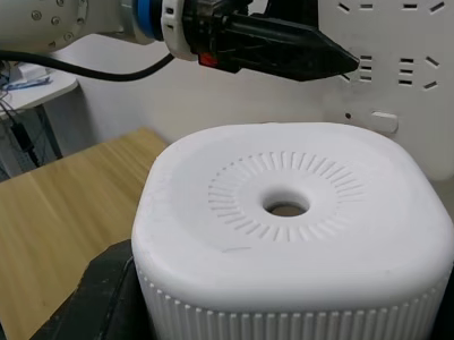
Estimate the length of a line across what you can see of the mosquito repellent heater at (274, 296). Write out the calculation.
Physical size ≈ 4.8 cm
Opposite edges: (143, 296), (443, 296)
Size in pixels = 443 − 143 = 300 px
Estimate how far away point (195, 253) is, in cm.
6.7
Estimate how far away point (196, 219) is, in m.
0.075
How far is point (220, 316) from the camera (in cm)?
6.3
